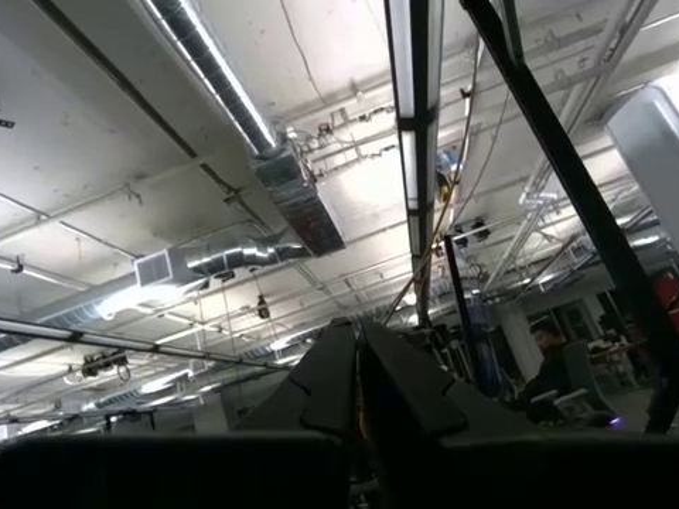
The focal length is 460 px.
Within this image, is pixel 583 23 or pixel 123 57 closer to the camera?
pixel 123 57

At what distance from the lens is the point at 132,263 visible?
3.575 meters

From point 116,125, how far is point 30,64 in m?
0.496

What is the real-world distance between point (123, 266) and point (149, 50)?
2.034m

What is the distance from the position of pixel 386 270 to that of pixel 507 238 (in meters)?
1.312

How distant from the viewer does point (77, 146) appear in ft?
7.759

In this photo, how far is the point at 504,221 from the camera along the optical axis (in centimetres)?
479.8

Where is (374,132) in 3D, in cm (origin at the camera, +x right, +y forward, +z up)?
(22.0, 299.1, 79.2)

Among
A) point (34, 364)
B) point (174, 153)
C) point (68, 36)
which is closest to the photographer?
point (68, 36)

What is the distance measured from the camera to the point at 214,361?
16.276ft

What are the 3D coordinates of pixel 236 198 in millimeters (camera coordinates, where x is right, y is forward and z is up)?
(-743, 3276, 402)

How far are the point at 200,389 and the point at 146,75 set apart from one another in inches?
143.65

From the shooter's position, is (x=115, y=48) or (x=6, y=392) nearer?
(x=115, y=48)

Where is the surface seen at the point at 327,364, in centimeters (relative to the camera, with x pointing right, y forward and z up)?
(-0.2, 7.9, -1.9)

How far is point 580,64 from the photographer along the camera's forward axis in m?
3.065

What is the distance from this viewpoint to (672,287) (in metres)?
4.759

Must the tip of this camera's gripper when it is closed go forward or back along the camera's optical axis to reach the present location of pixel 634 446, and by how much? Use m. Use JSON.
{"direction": "back", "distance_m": 0.074}

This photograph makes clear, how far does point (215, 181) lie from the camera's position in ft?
9.943

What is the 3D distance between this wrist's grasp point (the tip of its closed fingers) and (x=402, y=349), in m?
0.023

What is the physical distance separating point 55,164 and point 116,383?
3106 mm

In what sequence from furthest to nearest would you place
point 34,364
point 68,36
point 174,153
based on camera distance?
point 34,364, point 174,153, point 68,36

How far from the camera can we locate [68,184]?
8.484 feet

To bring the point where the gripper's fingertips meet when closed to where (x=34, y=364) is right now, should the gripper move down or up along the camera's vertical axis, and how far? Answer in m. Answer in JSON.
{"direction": "down", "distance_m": 1.114}

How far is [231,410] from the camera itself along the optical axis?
484.0cm

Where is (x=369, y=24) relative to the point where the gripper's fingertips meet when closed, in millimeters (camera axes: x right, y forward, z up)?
(141, 2134, 1140)

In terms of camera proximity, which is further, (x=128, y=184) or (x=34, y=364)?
(x=34, y=364)
